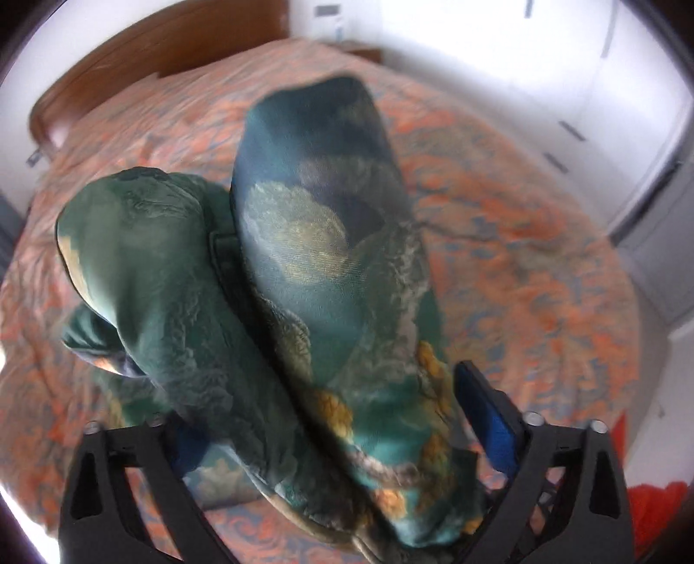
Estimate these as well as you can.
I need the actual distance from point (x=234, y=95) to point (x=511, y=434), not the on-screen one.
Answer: 96.7 cm
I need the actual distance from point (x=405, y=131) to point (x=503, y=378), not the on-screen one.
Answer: 46.8 cm
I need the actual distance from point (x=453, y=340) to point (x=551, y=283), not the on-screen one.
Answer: 19.3 cm
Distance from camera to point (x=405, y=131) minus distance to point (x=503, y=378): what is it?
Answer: 20.6 cm
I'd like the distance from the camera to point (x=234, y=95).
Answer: 64.0 cm
